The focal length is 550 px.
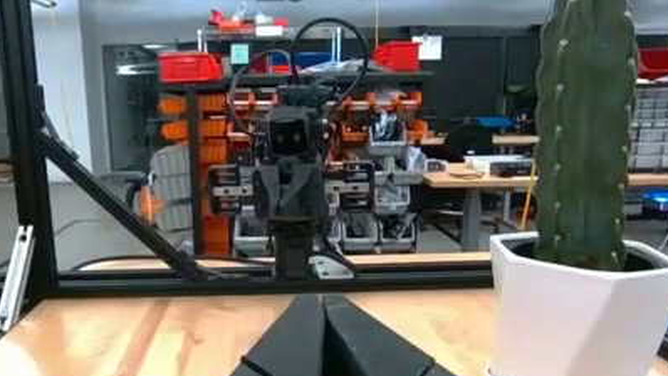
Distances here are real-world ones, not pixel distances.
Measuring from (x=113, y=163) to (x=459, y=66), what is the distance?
307.6cm

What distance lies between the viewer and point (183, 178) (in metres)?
2.525

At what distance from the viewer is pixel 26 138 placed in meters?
0.666

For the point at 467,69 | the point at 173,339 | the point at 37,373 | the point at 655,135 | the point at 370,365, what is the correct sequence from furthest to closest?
the point at 467,69
the point at 655,135
the point at 173,339
the point at 37,373
the point at 370,365

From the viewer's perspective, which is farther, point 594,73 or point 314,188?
point 314,188

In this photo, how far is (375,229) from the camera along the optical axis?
233.7 cm

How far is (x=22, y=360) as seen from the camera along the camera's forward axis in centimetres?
53.5

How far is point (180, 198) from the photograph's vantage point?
8.384ft

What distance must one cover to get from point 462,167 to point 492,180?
0.313 m

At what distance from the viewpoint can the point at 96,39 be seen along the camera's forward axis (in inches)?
185.36

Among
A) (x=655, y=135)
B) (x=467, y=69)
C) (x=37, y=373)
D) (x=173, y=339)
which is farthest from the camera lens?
(x=467, y=69)

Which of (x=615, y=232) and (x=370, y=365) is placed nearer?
(x=370, y=365)

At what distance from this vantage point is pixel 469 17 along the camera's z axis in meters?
5.035

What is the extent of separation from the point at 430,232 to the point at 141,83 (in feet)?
9.914

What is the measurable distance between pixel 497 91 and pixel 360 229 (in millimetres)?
2407

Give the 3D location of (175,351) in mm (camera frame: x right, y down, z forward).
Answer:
(-174, 179, 566)

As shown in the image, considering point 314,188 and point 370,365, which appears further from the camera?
point 314,188

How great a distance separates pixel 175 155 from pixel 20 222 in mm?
1872

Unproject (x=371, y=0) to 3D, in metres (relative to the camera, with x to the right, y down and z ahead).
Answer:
(0.312, -1.675, 5.070)

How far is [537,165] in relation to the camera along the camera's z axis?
45.7 cm

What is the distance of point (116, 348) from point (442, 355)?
0.355m

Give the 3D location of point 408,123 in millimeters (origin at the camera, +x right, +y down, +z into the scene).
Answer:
(295, -261, 2311)

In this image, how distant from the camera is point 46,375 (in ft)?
1.657
